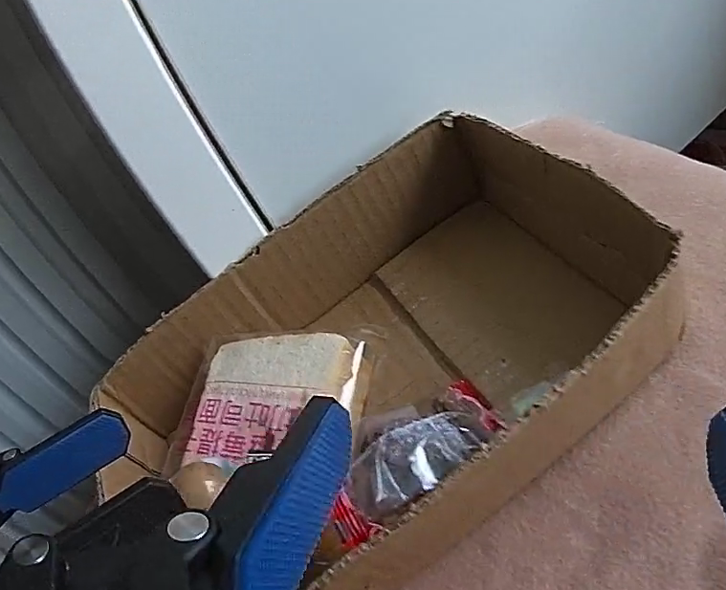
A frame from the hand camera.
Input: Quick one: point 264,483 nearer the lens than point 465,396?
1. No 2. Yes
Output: 2
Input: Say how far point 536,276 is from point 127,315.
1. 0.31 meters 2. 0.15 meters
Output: 1
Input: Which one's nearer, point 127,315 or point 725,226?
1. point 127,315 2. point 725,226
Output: 2
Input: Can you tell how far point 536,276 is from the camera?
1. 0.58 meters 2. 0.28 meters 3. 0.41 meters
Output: 2
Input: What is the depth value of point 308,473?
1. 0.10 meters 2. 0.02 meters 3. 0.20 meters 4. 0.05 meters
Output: 1
